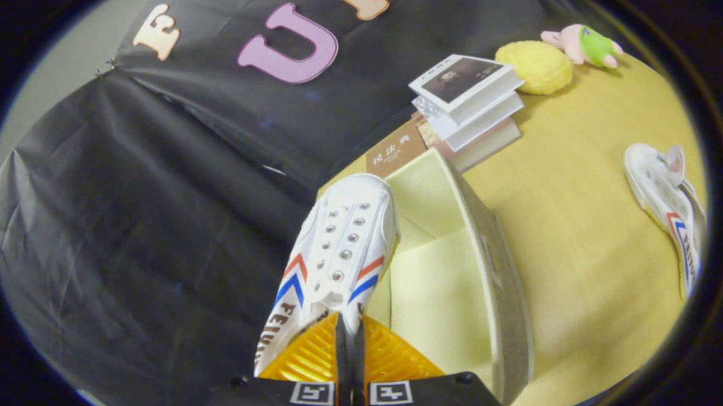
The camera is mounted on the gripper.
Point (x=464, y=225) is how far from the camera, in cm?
About 33.8cm.
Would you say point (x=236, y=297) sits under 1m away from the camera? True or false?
true
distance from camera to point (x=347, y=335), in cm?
About 10.8cm.
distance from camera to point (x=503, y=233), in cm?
Looks like 29.7cm.
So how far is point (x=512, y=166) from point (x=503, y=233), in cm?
I get 14.1cm.
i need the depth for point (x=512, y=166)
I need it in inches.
About 13.8in from the camera.
